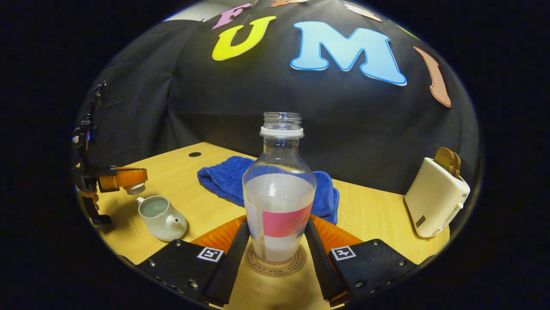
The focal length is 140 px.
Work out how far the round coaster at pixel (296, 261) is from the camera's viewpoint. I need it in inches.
5.0 inches

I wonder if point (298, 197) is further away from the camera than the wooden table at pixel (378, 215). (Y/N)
N

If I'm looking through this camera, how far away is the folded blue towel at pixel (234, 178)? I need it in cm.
29.5 centimetres

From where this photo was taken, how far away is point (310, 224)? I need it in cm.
11.1 centimetres

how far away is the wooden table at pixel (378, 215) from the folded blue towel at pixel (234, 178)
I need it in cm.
34.5 centimetres

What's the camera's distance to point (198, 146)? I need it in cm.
62.6 centimetres

